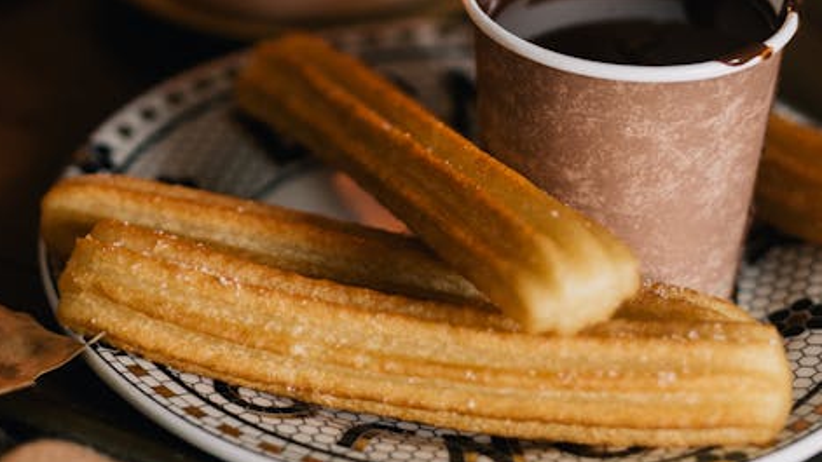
> What's the minimum gripper opening that fits around the ridged churro at [430, 349]?
2.1 cm.
> Checking: how far is the paper cup from my camera right now?
A) 249.9 cm
B) 25.5 cm
C) 54.5 cm
D) 116.7 cm
C)
> How long is the ridged churro at [430, 349] please?
A) 19.7 cm
B) 12.7 cm
B)
> I'd like the distance from the camera to the ridged churro at [430, 349].
A) 90.5 cm
B) 54.3 cm
C) 32.6 cm
D) 150.6 cm
B)
